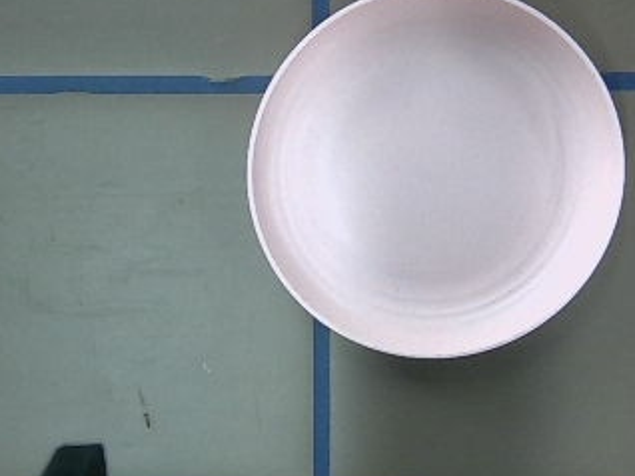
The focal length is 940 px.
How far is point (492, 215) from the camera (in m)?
0.51
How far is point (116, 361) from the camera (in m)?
0.54
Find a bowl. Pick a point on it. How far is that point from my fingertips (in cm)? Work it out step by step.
Where the fingertips would meet: pixel (387, 465), depth ≈ 15.9 cm
Bowl: pixel (434, 161), depth ≈ 50.6 cm
Ahead = object depth - fingertip depth = 50.6 - 15.9 = 34.7 cm
Right of the fingertips ≈ 5.1 cm
Down from the fingertips ≈ -8.0 cm
Distance = sqrt(ahead^2 + right^2 + down^2) = sqrt(34.7^2 + 5.1^2 + (-8.0)^2) = 36.0 cm
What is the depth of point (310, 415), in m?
0.54
